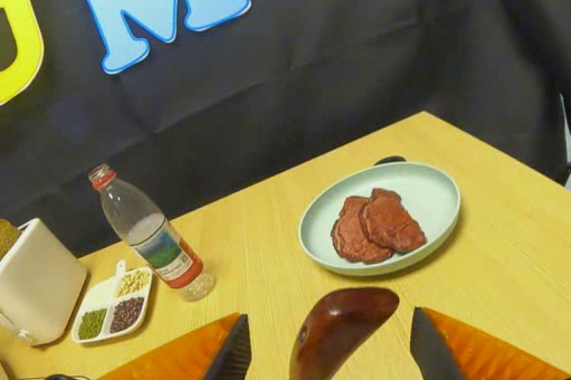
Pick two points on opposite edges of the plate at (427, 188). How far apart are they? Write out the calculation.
Real span ~ 19.8 cm
Edges: (304, 251), (458, 189)
Apparent span = sqrt((458 - 304)**2 + (251 - 189)**2) = 166 px
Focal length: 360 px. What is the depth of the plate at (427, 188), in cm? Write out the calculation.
Depth = focal length * real span / apparent span = 360 * 19.8 / 166 = 42.9 cm
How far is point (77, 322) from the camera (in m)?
0.423
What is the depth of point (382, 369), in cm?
24.9
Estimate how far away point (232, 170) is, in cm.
81.1
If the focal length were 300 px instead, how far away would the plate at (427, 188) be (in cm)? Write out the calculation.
Depth = focal length * real span / apparent span = 300 * 19.8 / 166 = 35.8 cm
